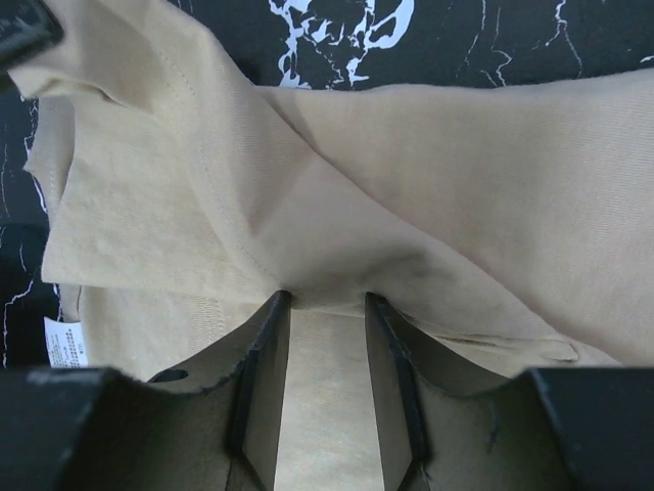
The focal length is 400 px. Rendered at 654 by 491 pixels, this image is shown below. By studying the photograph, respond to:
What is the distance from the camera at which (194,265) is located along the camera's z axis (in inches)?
6.68

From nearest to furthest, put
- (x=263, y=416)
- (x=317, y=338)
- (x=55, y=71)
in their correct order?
1. (x=263, y=416)
2. (x=55, y=71)
3. (x=317, y=338)

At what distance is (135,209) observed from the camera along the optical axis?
17.1cm

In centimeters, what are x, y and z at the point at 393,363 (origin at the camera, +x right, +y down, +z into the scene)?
(1.3, 2.4, 8.4)

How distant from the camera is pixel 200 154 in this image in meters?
0.149

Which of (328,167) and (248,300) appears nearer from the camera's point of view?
(328,167)

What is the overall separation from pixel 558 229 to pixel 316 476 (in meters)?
0.139

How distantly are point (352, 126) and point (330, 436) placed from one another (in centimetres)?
12.6

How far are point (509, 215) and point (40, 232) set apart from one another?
24.5 cm

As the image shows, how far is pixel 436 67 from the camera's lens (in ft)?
0.458

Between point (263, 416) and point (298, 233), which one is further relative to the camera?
point (298, 233)

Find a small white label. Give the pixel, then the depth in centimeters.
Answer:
(63, 343), 21.2 centimeters

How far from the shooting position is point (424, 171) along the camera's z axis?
139 mm

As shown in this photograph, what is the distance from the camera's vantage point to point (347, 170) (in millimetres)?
149

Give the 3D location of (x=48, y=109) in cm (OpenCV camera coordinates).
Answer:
(-13.4, -6.6, 18.8)

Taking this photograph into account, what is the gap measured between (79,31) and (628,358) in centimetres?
19.0

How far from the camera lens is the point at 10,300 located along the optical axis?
0.243 metres

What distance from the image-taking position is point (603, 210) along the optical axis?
0.121 meters

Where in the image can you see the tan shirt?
(409,174)
